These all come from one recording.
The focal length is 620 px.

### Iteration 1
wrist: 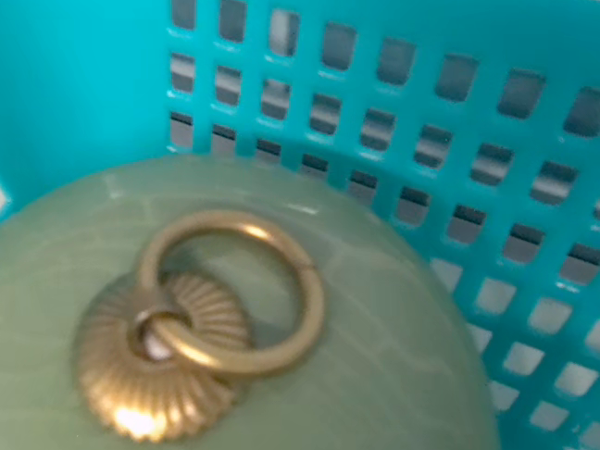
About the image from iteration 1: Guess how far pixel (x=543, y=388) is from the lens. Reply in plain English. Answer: Estimated at 15.9cm.
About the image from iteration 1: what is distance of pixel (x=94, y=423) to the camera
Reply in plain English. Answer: 6.9cm.

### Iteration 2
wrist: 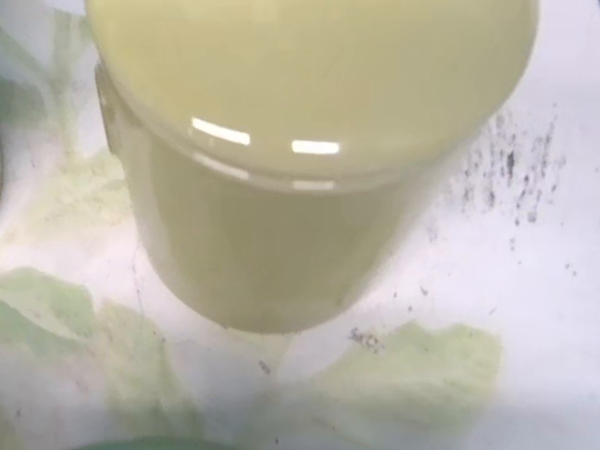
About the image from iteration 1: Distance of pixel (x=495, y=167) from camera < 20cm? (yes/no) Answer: Yes.
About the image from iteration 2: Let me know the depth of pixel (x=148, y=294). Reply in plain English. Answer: It's about 17.7cm away.
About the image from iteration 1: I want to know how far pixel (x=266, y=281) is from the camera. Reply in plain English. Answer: Somewhere near 8.2cm.
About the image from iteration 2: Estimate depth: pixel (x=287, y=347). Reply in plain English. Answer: Estimated at 17.7cm.
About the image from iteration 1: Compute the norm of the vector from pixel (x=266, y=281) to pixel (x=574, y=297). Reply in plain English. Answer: That's roughly 8.5cm.
